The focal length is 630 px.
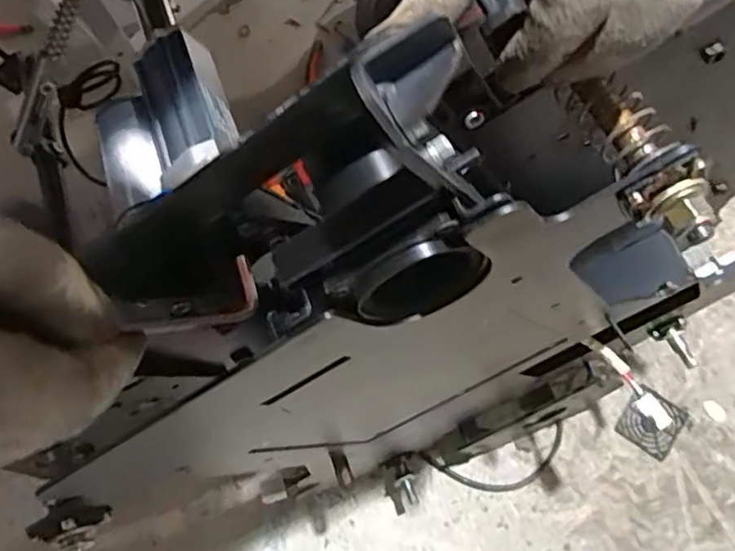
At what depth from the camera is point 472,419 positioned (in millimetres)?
671

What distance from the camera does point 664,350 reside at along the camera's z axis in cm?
71.2

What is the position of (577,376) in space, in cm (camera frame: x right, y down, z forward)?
(23.2, 11.0, 71.1)

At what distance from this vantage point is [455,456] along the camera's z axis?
69.3 cm

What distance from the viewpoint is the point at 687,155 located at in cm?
21.4

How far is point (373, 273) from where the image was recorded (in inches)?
9.03

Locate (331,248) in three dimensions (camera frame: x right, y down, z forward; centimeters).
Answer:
(-1.3, -1.0, 21.6)

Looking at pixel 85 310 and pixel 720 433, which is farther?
pixel 720 433

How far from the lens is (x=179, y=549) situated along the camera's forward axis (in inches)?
26.99

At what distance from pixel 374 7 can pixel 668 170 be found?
1.886 ft

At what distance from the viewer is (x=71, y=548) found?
0.333 m

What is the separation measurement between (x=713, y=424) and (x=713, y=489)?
67mm

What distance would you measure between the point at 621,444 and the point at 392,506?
10.13 inches

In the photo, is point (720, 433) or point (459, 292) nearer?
point (459, 292)

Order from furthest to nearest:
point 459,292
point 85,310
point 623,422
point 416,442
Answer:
point 623,422, point 416,442, point 459,292, point 85,310

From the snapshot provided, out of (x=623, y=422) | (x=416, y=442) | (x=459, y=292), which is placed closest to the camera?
(x=459, y=292)

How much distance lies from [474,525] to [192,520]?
0.299 meters

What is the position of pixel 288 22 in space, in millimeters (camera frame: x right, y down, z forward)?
(-99, -319, 774)

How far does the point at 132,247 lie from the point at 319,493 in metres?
0.484

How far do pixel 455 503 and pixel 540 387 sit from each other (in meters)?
0.153

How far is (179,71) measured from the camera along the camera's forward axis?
1.012ft

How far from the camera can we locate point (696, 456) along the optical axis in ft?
2.288

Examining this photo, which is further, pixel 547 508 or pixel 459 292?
pixel 547 508
